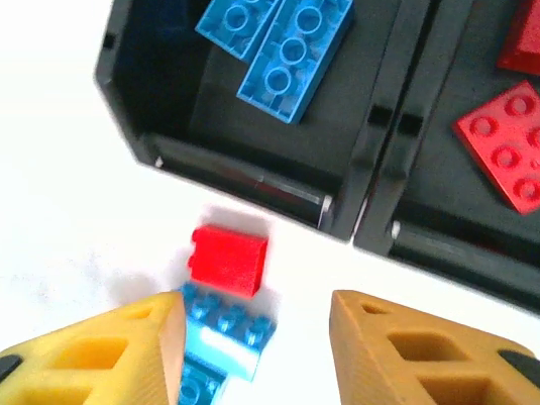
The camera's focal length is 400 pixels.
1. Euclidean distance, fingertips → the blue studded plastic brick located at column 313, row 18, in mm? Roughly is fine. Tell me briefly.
About 151 millimetres.
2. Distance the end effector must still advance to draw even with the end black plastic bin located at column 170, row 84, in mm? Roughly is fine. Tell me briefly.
Still 132 millimetres.
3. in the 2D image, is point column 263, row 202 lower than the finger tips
No.
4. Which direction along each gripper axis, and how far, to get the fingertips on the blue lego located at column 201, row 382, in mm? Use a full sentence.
Go 29 millimetres to the left, 136 millimetres down and 77 millimetres forward.
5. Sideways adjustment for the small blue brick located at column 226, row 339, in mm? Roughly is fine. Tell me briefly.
Probably 14 millimetres to the left.
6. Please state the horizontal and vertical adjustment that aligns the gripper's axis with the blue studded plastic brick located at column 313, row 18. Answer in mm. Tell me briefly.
Move 29 millimetres to the right and 50 millimetres up.
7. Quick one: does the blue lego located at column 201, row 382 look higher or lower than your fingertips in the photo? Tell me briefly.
The blue lego located at column 201, row 382 is lower in the photo.
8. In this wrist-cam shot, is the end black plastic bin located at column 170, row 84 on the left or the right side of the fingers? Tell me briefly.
Left, no doubt.
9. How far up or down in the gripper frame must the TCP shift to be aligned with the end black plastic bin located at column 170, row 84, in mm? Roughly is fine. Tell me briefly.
Shift 19 millimetres up to line up.
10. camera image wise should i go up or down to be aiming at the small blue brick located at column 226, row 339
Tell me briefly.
In the picture, down.
